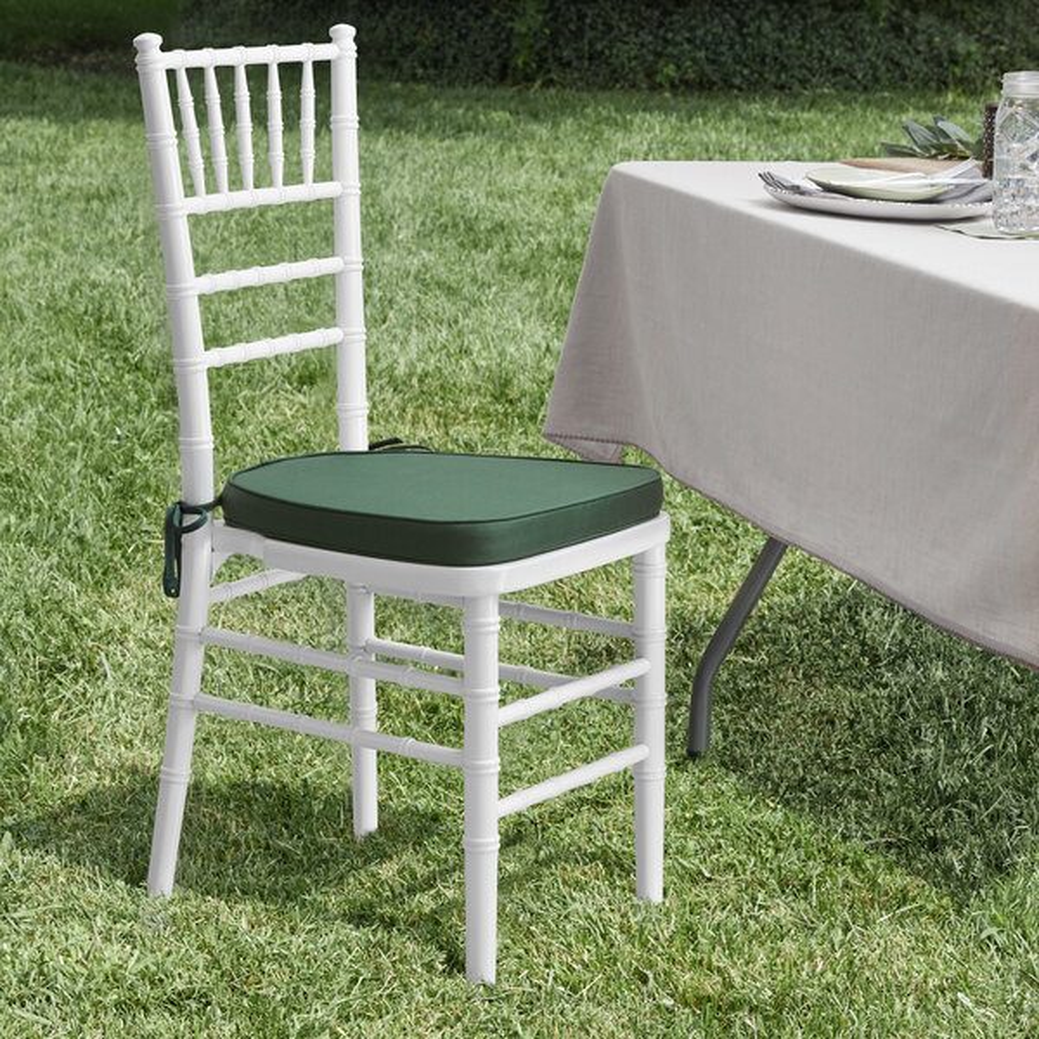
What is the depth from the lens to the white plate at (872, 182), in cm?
413.9
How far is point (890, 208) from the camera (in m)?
4.020
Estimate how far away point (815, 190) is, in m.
4.182
